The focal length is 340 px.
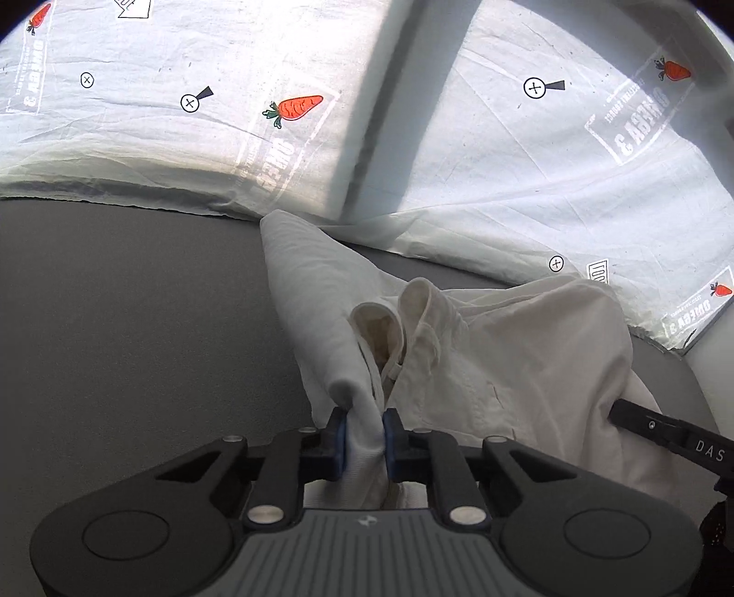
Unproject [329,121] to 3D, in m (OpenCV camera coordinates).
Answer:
(-0.041, -0.239, 0.331)

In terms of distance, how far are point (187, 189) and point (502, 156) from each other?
1.321ft

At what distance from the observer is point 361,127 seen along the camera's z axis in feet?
1.084

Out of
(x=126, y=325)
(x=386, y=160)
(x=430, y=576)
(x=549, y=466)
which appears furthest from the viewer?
(x=386, y=160)

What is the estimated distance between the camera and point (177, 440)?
0.213m

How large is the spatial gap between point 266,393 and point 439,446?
7.83 inches

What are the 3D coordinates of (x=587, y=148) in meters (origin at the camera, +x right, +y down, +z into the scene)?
(0.273, -0.228, 0.310)

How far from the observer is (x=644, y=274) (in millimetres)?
467

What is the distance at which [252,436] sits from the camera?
0.236 m

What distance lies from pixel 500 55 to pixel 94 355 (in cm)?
48.7

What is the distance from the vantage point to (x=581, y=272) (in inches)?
19.28

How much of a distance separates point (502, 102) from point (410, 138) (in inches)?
4.52

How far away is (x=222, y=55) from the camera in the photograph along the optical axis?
0.267 m

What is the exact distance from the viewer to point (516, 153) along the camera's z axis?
33.3cm

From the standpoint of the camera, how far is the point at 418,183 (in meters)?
0.378

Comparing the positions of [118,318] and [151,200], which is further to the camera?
[151,200]

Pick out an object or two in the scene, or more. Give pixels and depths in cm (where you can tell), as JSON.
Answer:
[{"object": "grey table", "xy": [115, 322], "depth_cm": 25.6}, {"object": "white sheet", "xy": [551, 161], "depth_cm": 33.5}, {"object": "white garment", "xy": [505, 349]}]
